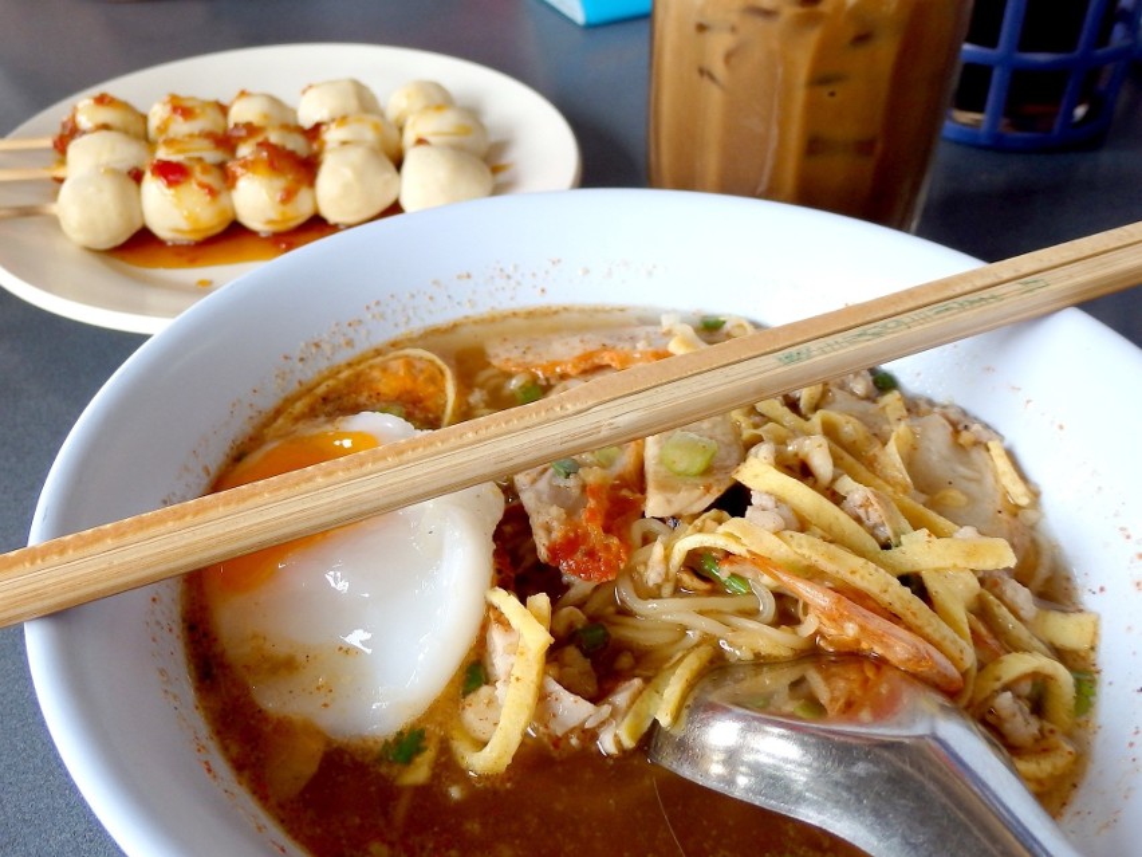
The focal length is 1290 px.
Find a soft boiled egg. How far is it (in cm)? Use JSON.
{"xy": [357, 596], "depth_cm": 21.3}
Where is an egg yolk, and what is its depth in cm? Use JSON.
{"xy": [275, 467], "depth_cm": 22.7}
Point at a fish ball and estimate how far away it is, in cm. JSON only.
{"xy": [441, 177], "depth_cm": 32.0}
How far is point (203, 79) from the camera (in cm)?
38.6
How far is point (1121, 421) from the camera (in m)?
0.20
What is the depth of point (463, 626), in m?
0.21
